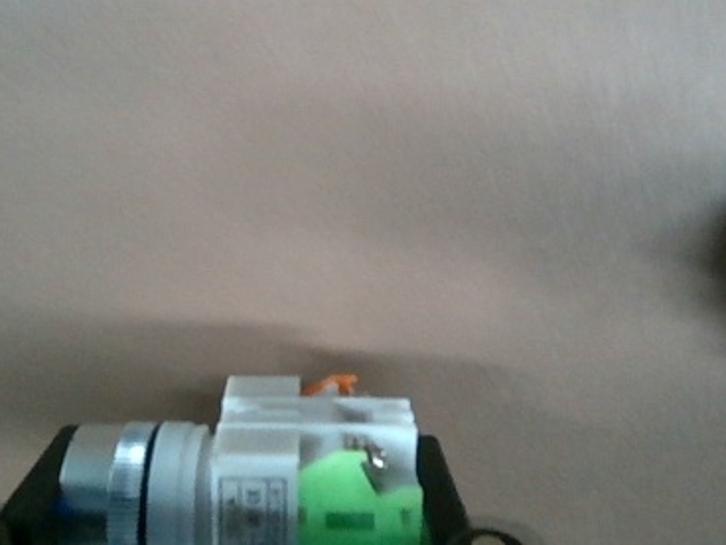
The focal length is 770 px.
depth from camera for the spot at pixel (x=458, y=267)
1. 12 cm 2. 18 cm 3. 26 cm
2

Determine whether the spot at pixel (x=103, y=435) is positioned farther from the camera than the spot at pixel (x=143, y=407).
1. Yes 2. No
2

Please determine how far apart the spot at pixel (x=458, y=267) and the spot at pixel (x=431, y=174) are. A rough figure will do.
2 cm

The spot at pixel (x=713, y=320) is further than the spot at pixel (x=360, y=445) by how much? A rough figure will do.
5 cm

